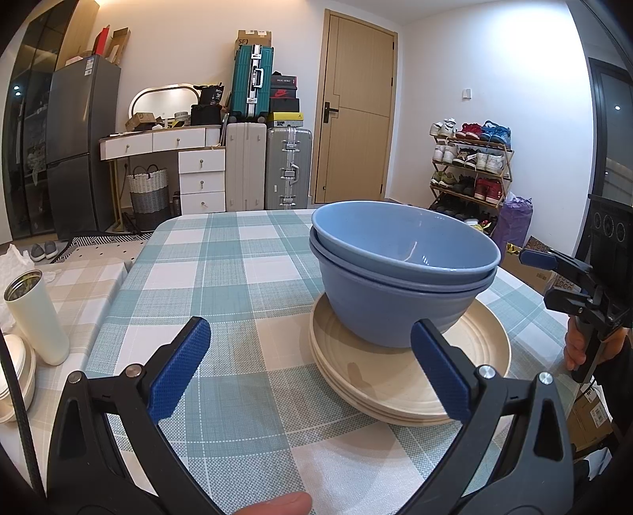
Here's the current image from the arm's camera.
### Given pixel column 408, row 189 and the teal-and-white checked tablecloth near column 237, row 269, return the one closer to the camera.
I'd say the teal-and-white checked tablecloth near column 237, row 269.

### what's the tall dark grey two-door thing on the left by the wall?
a fridge

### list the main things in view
Bowls, plates, a checked tablecloth, gripper jaws, suitcases, a shoe rack, a door, a fridge and a white vanity with drawers.

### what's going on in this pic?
A gripper is facing a stack of bowls and plates on a cloth-covered table, with luggage, a door and a shoe rack behind it.

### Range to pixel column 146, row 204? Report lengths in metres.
About 1.47 m.

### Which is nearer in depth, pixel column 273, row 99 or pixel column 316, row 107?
I'd say pixel column 273, row 99.

